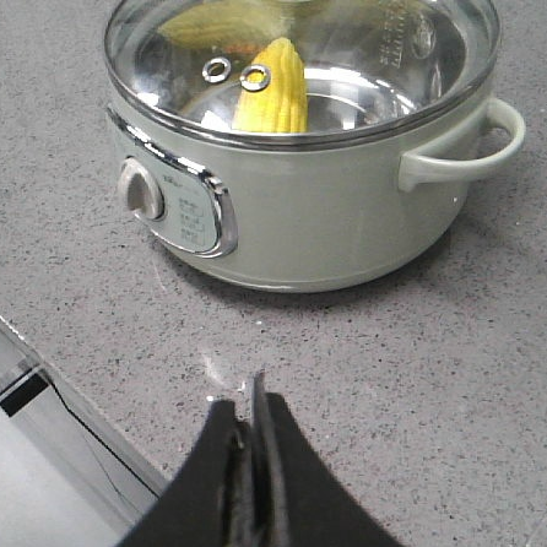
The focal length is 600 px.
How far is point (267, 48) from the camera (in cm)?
46.1
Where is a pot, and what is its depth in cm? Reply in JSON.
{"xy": [315, 184], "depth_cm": 31.7}
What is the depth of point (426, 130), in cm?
31.1
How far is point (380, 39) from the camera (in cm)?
44.6
